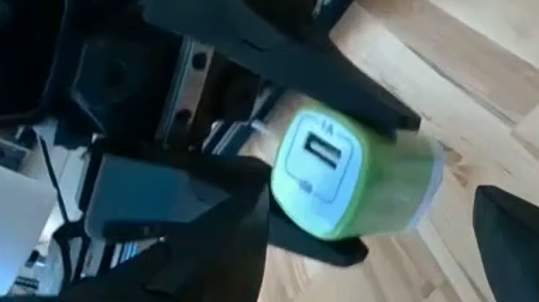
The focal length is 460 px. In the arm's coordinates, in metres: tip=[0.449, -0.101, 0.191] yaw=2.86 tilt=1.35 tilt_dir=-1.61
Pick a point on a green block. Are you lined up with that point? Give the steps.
Green block: at (352, 175)
Spot straight below the gripper: (375, 212)
Offset right in the picture ≈ 0.005 m, ignoring height (the point only appears left of the landing spot because of the viewpoint)
Offset up in the picture ≈ 0.000 m
Picture right, in the arm's axes = (cos(yaw), sin(yaw)) = (cos(2.86), sin(2.86)) = (-0.961, 0.278)
Picture up, in the arm's axes = (-sin(yaw), cos(yaw)) = (-0.278, -0.961)
Move = offset right × picture right + offset up × picture up = 0.005 × (-0.961, 0.278) + 0.000 × (-0.278, -0.961) = (-0.005, 0.001) m
Target = tip + move = (0.449, -0.101) + (-0.005, 0.001) = (0.444, -0.100) m
Distance to move = √((-0.005)² + 0.001²) = 0.005 m
Lined up (within 0.02 m)? 0.005 < 0.02, so yes
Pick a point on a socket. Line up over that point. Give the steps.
Socket: at (319, 160)
Spot straight below the gripper: (375, 212)
Offset right in the picture ≈ -0.001 m
Offset up in the picture ≈ 0.007 m
Picture right, in the arm's axes = (cos(yaw), sin(yaw)) = (cos(2.86), sin(2.86)) = (-0.961, 0.278)
Picture up, in the arm's axes = (-sin(yaw), cos(yaw)) = (-0.278, -0.961)
Move = offset right × picture right + offset up × picture up = -0.001 × (-0.961, 0.278) + 0.007 × (-0.278, -0.961) = (-0.001, -0.007) m
Target = tip + move = (0.449, -0.101) + (-0.001, -0.007) = (0.448, -0.108) m
Distance to move = √((-0.001)² + (-0.007)²) = 0.007 m
Already lined up (within 0.02 m)? 0.007 < 0.02, so yes
